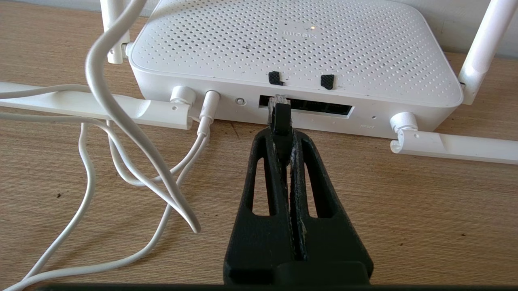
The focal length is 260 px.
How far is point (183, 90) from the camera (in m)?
0.157
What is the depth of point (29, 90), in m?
0.142
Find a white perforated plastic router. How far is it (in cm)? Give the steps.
Position in the image: (211, 45)
Opposite edges: (135, 41), (455, 76)
Size in pixels = √((455 − 135)² + (76 − 41)²) = 322 px
True size ≈ 21.1 cm
Depth = focal length × true size / size in pixels = 260 × 21.1 / 322 = 17.0 cm
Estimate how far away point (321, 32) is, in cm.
18.4
